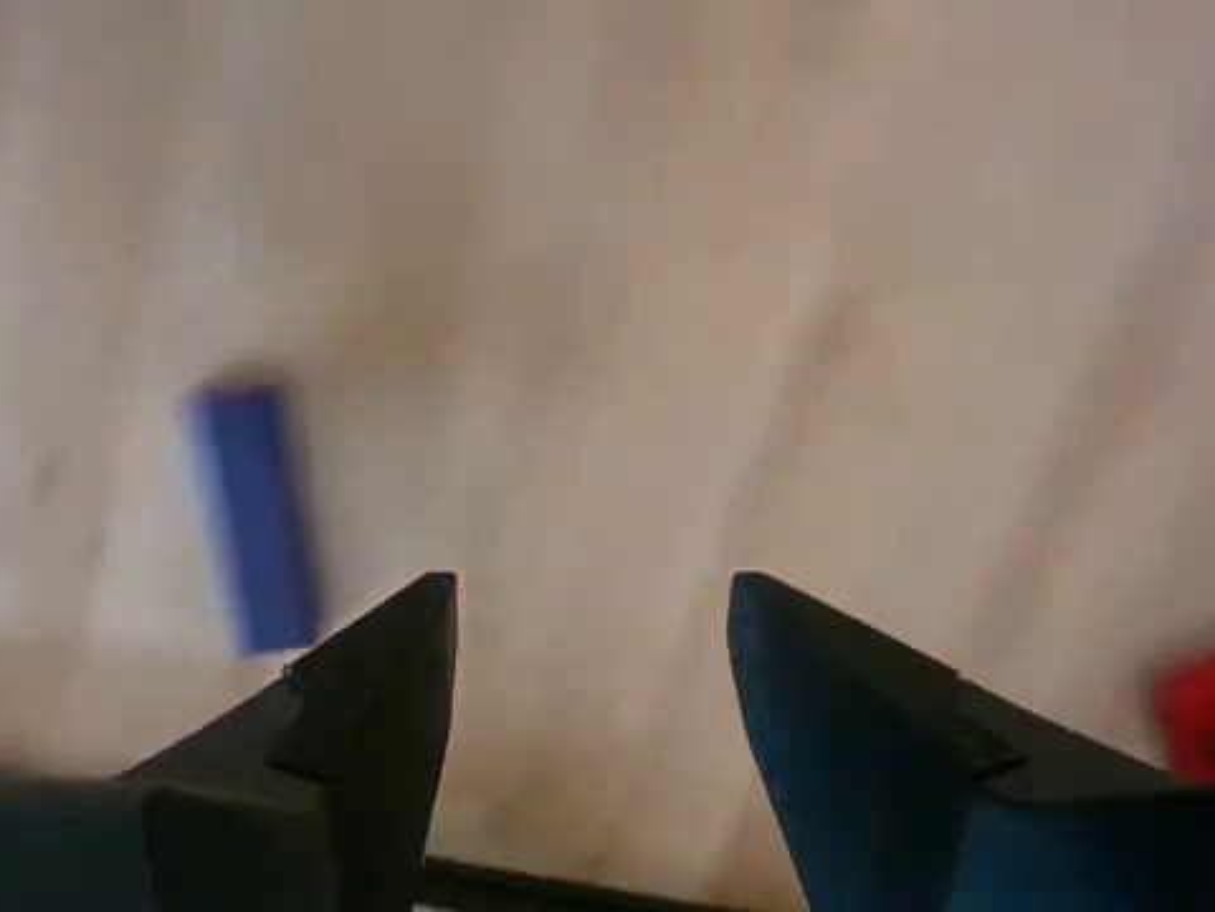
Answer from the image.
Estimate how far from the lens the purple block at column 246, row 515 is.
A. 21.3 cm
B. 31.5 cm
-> A
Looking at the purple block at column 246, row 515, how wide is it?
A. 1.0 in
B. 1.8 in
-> A
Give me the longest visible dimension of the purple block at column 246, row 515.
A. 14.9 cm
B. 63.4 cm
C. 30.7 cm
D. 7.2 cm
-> D
